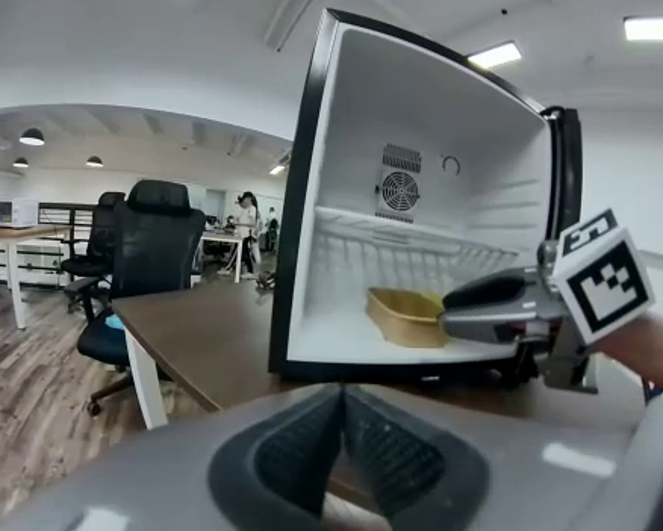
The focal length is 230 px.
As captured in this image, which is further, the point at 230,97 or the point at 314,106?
the point at 230,97

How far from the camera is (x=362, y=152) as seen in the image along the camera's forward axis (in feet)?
1.439

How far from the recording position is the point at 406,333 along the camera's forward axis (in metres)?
0.300

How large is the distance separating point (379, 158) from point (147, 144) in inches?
183.06

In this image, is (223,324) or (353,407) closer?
(353,407)

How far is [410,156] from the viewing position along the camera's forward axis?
0.456 metres

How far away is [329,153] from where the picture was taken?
0.427 meters

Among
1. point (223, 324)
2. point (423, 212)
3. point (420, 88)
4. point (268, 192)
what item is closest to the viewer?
point (420, 88)

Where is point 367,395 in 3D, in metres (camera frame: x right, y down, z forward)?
(0.015, 0.057, 0.091)

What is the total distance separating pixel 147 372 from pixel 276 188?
14.886ft

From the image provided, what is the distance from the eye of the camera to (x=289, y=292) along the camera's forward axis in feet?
0.804

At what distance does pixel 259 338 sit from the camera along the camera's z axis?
39.0cm

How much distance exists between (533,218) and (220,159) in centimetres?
479.4

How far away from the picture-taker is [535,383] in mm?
304

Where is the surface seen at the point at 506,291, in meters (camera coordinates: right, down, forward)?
(0.191, 0.027, 0.212)

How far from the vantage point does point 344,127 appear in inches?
16.61

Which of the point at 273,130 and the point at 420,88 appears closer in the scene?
the point at 420,88

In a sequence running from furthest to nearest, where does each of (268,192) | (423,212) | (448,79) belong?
(268,192)
(423,212)
(448,79)

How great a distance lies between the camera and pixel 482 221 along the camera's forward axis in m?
0.439

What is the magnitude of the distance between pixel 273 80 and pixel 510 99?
11.345 feet

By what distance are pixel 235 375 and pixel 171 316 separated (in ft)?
0.790

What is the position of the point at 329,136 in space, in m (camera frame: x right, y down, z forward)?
(-0.005, -0.256, 0.421)

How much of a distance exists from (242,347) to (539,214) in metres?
0.548
